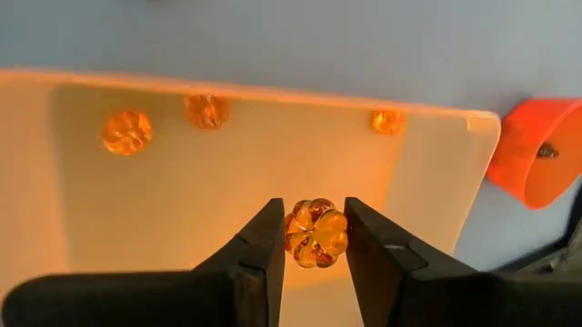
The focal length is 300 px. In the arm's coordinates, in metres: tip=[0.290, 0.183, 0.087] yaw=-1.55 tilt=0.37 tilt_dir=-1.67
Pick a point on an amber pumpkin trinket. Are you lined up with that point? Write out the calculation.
Amber pumpkin trinket: at (316, 232)
Going straight down, the gripper lands at: (318, 212)
Offset right in the image ≈ -0.009 m
Offset up in the image ≈ 0.004 m
Image right, in the arm's axes = (cos(yaw), sin(yaw)) = (cos(-1.55), sin(-1.55)) = (0.021, -1.000)
Image up, in the arm's axes = (-sin(yaw), cos(yaw)) = (1.000, 0.021)
Move = offset right × image right + offset up × image up = -0.009 × (0.021, -1.000) + 0.004 × (1.000, 0.021) = (0.004, 0.009) m
Target = tip + move = (0.290, 0.183) + (0.004, 0.009) = (0.294, 0.192) m
Distance to move = √(0.004² + 0.009²) = 0.010 m
Lined up (within 0.02 m)? 0.010 < 0.02, so yes
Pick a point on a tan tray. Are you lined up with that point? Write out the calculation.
Tan tray: at (227, 163)
Going straight down, the gripper lands at: (318, 212)
Offset right in the image ≈ -0.018 m
Offset up in the image ≈ -0.016 m (measured in the arm's xy plane; from this camera angle, the point appears above the landing spot)
Image right, in the arm's axes = (cos(yaw), sin(yaw)) = (cos(-1.55), sin(-1.55)) = (0.021, -1.000)
Image up, in the arm's axes = (-sin(yaw), cos(yaw)) = (1.000, 0.021)
Move = offset right × image right + offset up × image up = -0.018 × (0.021, -1.000) + (-0.016) × (1.000, 0.021) = (-0.016, 0.018) m
Target = tip + move = (0.290, 0.183) + (-0.016, 0.018) = (0.274, 0.201) m
Distance to move = √((-0.016)² + 0.018²) = 0.024 m
Lined up (within 0.02 m)? 0.024 ≥ 0.02, so no
